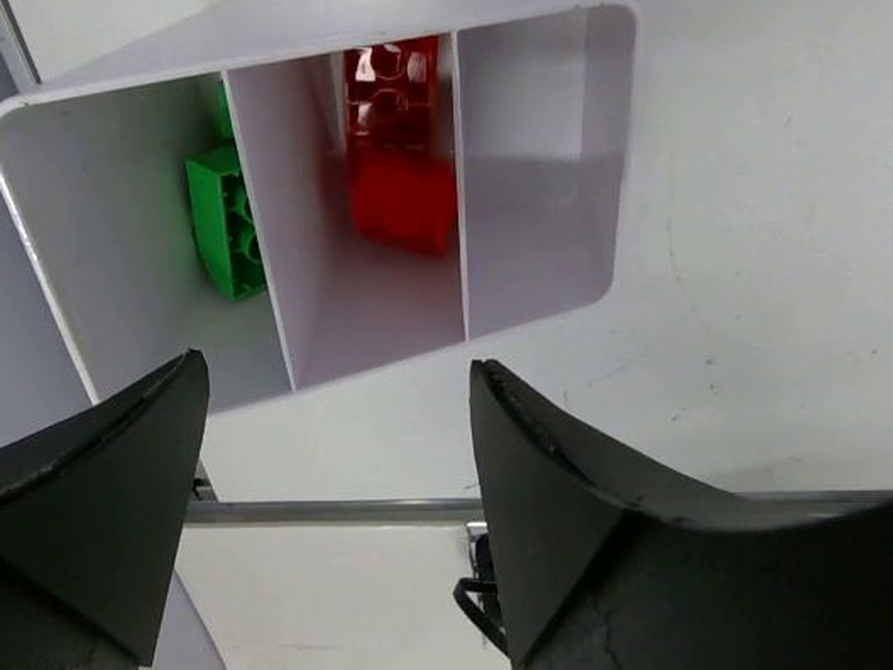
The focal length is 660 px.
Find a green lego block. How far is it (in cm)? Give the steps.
Position in the image: (224, 227)
Edges: (207, 153), (239, 298)
Apparent span = √((239 − 207)² + (298 − 153)²) = 148 px
Physical span ≈ 5.1 cm
Distance = focal length × physical span ÷ apparent span = 660 × 5.1 ÷ 148 = 22.7 cm
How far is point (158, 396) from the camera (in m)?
0.12
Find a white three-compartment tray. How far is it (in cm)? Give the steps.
Position in the image: (88, 151)
Edges: (32, 262), (630, 90)
Apparent span = √((630 − 32)² + (262 − 90)²) = 622 px
Physical span ≈ 16.5 cm
Distance = focal length × physical span ÷ apparent span = 660 × 16.5 ÷ 622 = 17.5 cm
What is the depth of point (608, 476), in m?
0.08
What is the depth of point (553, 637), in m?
0.09
